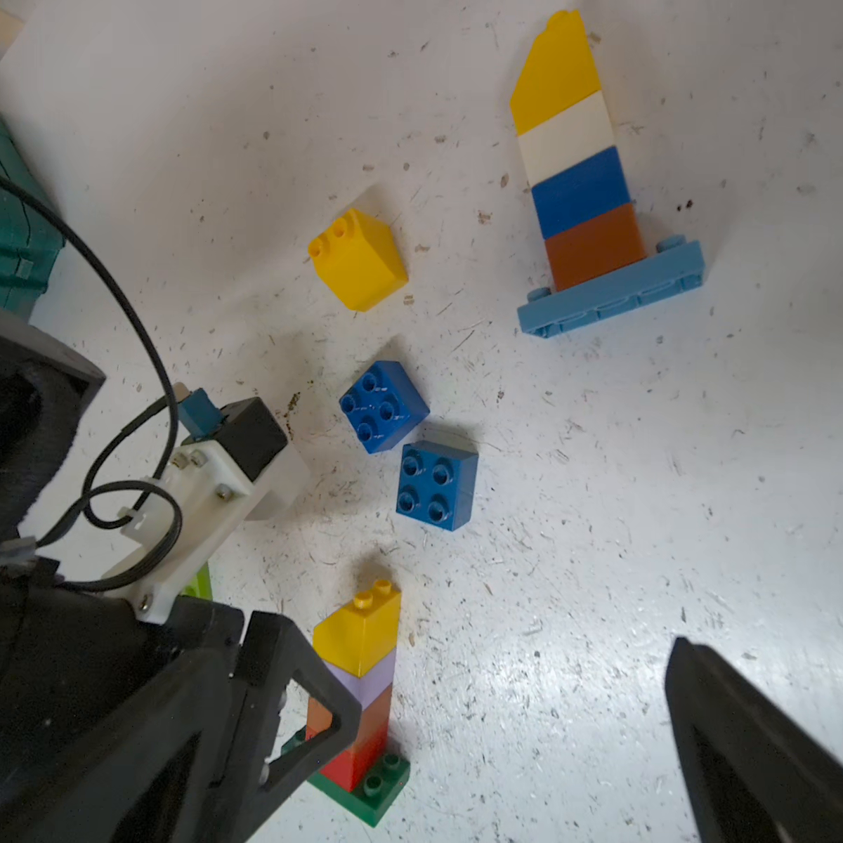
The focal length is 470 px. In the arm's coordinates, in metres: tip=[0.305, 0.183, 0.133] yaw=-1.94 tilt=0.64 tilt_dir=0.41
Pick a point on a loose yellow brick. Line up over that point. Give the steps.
Loose yellow brick: at (358, 258)
Going straight down, the gripper lands at: (576, 530)
Offset right in the image ≈ -0.097 m
Offset up in the image ≈ 0.115 m
Image right, in the arm's axes = (cos(yaw), sin(yaw)) = (cos(-1.94), sin(-1.94)) = (-0.361, -0.933)
Image up, in the arm's axes = (-sin(yaw), cos(yaw)) = (0.933, -0.361)
Move = offset right × image right + offset up × image up = -0.097 × (-0.361, -0.933) + 0.115 × (0.933, -0.361) = (0.142, 0.049) m
Goal = tip + move = (0.305, 0.183) + (0.142, 0.049) = (0.447, 0.232) m
Distance to move = √(0.142² + 0.049²) = 0.150 m
Already lined up (within 0.02 m)? 0.150 ≥ 0.02, so no
